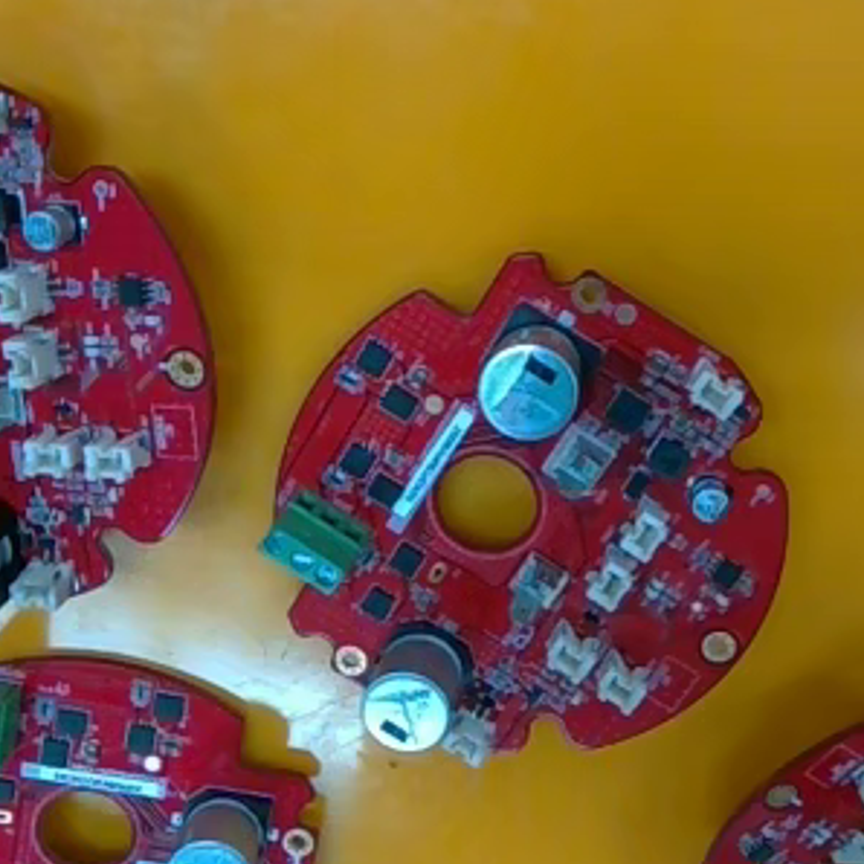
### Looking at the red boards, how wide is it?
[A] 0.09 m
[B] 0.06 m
[A]

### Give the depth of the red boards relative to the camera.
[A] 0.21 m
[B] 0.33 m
[A]

